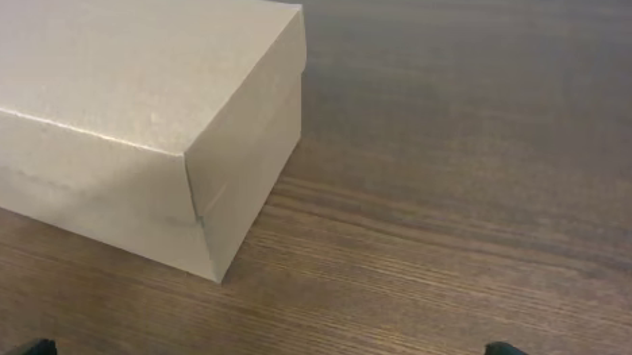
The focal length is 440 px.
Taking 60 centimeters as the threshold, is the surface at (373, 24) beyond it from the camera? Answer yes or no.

no

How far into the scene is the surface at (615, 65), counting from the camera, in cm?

39.9 centimeters

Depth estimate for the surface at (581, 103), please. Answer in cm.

36.2 centimeters

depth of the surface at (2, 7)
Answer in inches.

9.9 inches

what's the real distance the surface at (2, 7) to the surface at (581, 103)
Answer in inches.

16.2 inches

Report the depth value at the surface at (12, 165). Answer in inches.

8.4 inches

